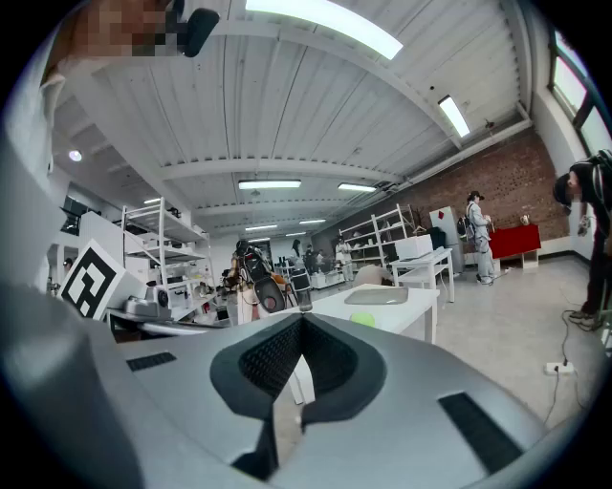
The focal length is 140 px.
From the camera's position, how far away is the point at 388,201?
13.869 feet

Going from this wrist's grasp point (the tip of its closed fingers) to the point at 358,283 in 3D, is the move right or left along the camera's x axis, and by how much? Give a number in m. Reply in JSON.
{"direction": "right", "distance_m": 0.765}

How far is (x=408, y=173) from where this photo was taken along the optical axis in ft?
11.163

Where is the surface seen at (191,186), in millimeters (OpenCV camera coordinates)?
(-2335, -1132, 2438)

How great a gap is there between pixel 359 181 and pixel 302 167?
6.603ft

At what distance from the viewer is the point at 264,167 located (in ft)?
7.407

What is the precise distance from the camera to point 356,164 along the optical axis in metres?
2.903

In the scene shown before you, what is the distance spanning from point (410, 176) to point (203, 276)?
555.1 centimetres

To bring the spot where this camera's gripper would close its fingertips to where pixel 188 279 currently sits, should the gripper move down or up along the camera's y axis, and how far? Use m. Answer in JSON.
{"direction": "down", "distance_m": 0.513}

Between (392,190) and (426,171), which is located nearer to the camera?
(426,171)

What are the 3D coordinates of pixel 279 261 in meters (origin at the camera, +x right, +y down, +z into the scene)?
(-0.940, 0.756, 5.376)

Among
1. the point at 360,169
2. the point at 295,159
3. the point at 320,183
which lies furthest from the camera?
the point at 320,183

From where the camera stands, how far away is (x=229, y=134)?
1.568 meters

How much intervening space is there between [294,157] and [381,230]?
3.197 metres

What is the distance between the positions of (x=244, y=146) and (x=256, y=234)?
3659mm

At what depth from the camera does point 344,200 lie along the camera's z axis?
16.223 feet

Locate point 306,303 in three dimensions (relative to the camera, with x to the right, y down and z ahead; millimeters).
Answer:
(11, 361, 800)

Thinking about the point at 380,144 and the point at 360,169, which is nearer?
the point at 380,144

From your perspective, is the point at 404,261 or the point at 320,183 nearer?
the point at 404,261

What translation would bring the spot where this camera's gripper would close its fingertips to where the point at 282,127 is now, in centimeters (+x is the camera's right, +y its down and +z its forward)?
(-29.8, -163.5, 158.1)

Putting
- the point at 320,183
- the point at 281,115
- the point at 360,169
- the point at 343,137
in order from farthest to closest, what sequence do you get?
the point at 320,183
the point at 360,169
the point at 343,137
the point at 281,115

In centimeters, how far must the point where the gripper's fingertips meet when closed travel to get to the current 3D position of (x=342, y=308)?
74.3

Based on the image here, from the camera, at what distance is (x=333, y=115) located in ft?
5.167

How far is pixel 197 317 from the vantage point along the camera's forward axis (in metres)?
2.378

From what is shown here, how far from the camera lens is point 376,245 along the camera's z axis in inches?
172.01

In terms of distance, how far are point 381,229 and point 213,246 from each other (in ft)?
19.870

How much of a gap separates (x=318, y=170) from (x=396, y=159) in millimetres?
1915
